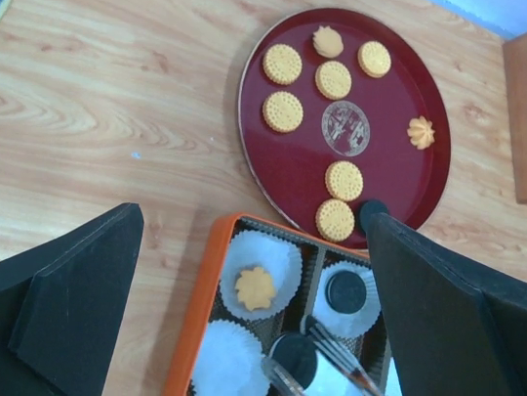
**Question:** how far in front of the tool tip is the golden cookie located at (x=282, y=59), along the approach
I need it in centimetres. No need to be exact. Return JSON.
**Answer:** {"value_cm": 33}

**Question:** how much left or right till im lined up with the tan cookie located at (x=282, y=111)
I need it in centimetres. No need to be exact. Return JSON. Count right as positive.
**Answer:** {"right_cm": 3}

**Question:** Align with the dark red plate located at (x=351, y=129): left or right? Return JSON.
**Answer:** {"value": "right"}

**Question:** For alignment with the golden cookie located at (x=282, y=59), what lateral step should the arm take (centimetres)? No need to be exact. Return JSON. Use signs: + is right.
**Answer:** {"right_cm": 3}

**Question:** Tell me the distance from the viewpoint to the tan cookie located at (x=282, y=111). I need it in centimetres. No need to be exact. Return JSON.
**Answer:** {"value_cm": 48}

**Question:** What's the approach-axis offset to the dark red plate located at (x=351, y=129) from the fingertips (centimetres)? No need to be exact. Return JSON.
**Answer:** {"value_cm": 29}

